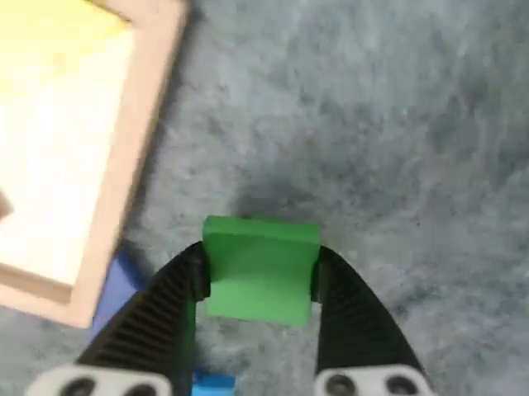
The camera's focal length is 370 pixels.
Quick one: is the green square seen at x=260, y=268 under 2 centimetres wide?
no

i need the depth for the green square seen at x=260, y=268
12.1 centimetres

